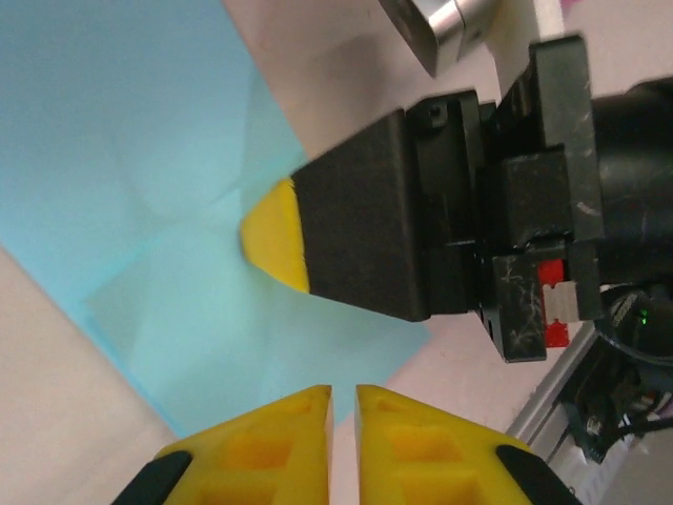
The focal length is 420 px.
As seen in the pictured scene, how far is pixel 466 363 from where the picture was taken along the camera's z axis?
22.8 cm

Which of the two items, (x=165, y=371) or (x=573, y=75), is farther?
(x=165, y=371)

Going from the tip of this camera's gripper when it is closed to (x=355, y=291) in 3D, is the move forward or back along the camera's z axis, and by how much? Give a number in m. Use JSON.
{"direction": "forward", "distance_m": 0.025}

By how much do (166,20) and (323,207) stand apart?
83 mm

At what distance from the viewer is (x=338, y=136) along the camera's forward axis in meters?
0.173

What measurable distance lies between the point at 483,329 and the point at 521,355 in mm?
151

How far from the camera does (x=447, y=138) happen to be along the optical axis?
0.385ft

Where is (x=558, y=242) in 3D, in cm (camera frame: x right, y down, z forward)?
(4.7, -0.2, 8.7)

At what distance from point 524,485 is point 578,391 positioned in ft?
0.929

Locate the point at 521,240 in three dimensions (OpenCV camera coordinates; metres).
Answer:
(0.039, -0.002, 0.087)

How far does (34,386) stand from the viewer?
0.390 feet

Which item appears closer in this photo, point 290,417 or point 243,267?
point 290,417

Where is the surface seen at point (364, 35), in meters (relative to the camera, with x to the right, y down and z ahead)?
(0.012, -0.094, 0.178)

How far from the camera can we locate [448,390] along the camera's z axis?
0.722 feet

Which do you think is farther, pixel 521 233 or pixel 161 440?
pixel 161 440

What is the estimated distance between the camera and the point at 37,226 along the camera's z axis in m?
0.117

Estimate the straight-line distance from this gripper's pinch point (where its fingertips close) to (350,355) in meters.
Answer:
0.090

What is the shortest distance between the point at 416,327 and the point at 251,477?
156 millimetres

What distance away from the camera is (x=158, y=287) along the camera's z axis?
13.7 cm

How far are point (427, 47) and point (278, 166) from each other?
0.067 meters

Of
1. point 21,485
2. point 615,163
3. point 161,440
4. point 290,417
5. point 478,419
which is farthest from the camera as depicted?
point 478,419

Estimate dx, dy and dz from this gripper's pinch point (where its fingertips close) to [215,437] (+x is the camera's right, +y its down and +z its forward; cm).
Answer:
(-2.2, -0.4, -2.6)

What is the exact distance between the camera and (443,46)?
0.129m

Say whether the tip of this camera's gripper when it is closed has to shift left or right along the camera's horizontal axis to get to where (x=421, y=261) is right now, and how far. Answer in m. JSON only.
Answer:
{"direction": "right", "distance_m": 0.022}

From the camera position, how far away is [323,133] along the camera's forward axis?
0.169 meters

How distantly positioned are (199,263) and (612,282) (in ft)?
0.416

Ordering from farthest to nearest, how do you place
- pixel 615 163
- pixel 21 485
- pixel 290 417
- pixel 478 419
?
pixel 478 419 → pixel 21 485 → pixel 615 163 → pixel 290 417
